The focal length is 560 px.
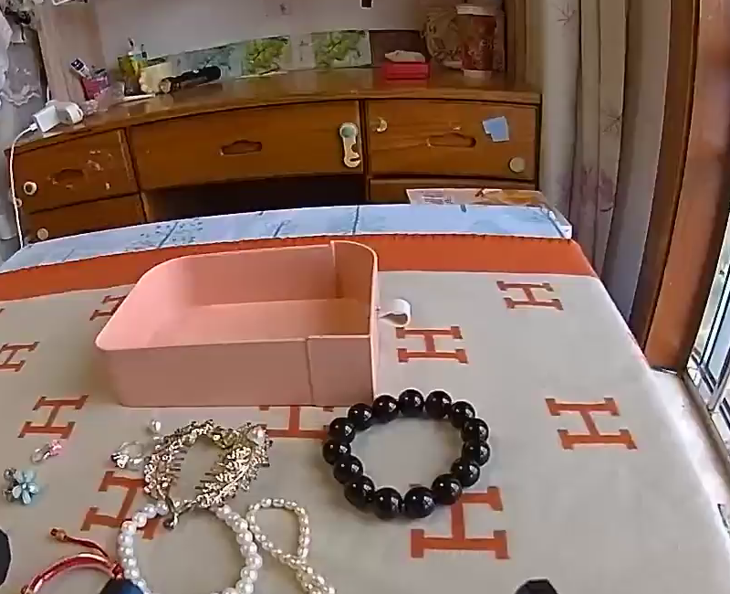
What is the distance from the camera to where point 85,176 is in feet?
3.739

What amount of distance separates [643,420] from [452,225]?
31.1cm

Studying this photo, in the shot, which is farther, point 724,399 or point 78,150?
point 78,150

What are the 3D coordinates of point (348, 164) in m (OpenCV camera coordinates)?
(-0.031, -0.268, 1.105)

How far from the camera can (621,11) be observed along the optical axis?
0.833 m

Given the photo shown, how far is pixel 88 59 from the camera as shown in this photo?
1.399m

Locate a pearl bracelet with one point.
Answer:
(190, 560)

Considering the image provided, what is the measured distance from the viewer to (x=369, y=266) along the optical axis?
40.0 cm

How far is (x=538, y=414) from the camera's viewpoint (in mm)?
313

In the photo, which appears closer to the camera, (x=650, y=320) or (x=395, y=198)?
(x=650, y=320)

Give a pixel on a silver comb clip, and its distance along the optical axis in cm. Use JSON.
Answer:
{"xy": [204, 468], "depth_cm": 28.8}

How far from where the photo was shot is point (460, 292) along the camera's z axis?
1.445ft

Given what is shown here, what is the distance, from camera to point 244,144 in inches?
43.34

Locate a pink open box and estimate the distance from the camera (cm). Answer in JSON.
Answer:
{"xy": [238, 344], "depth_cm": 30.9}

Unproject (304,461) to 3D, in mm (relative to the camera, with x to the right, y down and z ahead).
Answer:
(-32, 87, 287)

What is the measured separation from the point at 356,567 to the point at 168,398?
0.558 feet

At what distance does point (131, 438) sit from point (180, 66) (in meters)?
1.490

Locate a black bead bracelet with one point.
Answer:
[408,453]

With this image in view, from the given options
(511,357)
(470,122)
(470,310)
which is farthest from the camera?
(470,122)

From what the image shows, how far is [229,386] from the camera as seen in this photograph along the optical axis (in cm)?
32.4

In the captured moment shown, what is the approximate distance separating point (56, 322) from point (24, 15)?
3.989ft
